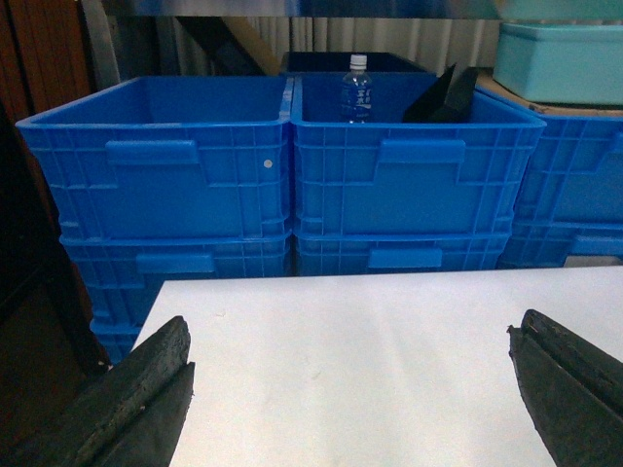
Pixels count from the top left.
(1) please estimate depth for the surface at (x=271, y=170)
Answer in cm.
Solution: approx. 48.9 centimeters
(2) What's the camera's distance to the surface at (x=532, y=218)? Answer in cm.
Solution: approx. 58.4 centimeters
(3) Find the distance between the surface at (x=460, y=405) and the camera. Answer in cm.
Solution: approx. 37.7 centimeters
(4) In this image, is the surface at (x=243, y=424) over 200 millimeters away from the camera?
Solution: yes
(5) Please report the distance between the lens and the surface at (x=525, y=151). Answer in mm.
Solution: approx. 497 millimeters
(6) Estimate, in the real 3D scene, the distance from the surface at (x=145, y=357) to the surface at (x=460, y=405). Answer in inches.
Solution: approx. 14.4 inches
